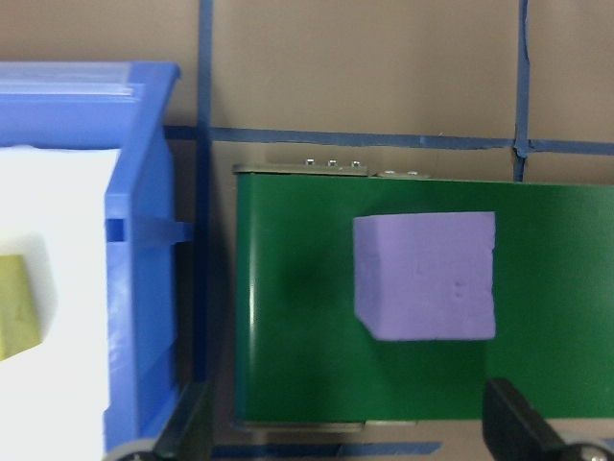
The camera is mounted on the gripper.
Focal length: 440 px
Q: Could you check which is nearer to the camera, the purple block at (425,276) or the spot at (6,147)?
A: purple block at (425,276)
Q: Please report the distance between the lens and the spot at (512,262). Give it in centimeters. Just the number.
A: 27.2
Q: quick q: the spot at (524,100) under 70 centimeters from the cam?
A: yes
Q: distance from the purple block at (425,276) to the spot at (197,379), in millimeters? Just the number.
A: 196
